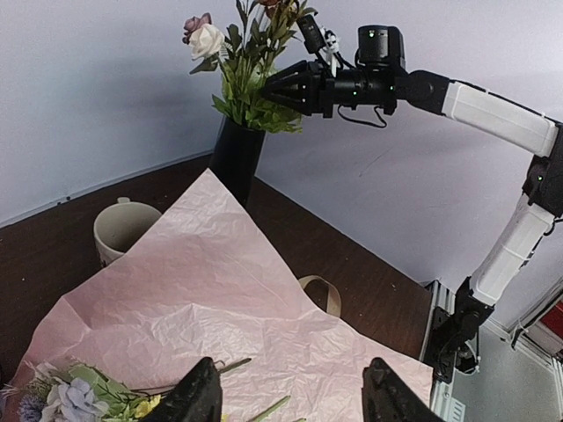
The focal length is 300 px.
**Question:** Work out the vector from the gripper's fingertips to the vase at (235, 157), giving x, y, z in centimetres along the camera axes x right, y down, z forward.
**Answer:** (-9.2, -15.8, 40.0)

